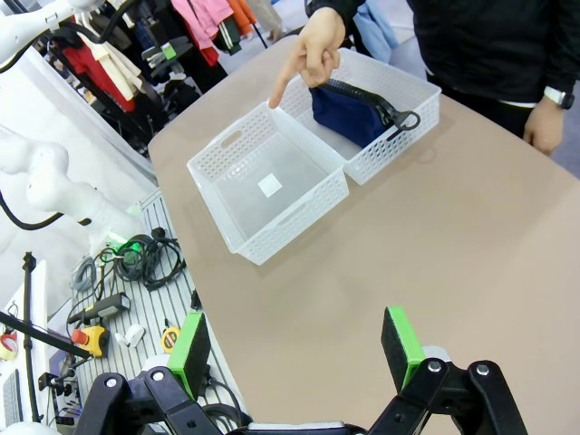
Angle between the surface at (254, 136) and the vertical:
11°
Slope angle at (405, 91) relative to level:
79°
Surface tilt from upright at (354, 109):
14°
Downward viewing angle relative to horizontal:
48°
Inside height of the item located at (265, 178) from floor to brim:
7.1 centimeters
